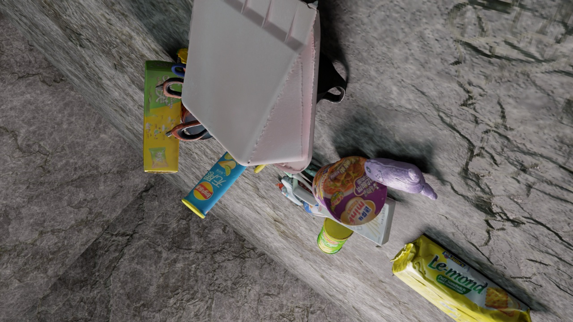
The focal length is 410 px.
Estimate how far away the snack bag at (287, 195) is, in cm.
109.2
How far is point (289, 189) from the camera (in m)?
1.009
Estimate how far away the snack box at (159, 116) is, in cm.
86.3
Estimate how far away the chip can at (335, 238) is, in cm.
103.1
